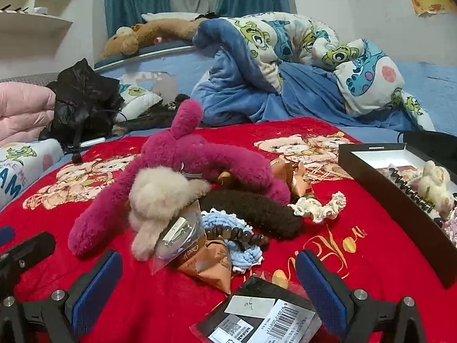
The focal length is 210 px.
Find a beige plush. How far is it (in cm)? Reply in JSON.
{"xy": [159, 198], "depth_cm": 18.5}
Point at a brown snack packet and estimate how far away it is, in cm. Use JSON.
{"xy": [209, 261], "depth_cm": 14.9}
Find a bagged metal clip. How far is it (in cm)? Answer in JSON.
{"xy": [177, 233], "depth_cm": 17.9}
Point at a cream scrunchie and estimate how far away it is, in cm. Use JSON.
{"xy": [320, 204], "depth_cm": 18.5}
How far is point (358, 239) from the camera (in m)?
0.168
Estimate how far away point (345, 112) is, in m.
0.727
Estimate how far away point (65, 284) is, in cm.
15.9
